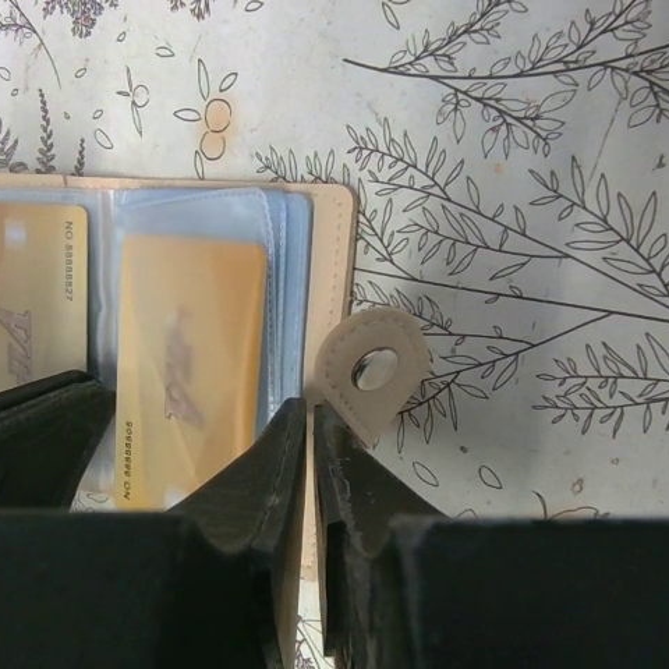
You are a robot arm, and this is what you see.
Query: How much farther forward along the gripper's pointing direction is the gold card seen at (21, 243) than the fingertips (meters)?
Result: Roughly 0.069 metres
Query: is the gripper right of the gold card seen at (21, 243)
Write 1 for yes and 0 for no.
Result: 1
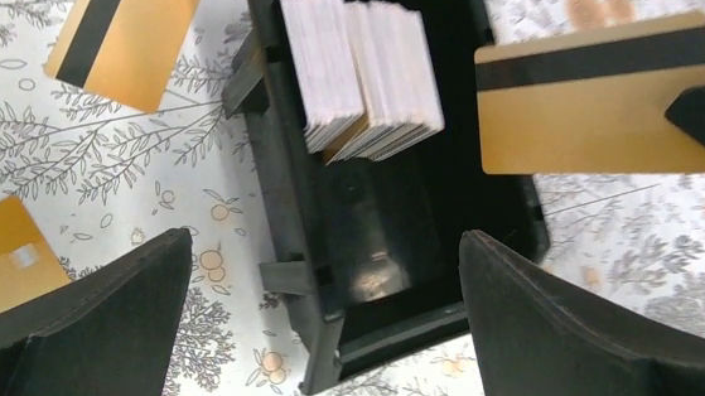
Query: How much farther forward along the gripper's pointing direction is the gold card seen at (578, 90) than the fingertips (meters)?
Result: Roughly 0.070 metres
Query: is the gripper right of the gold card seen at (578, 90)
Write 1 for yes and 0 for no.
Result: 0
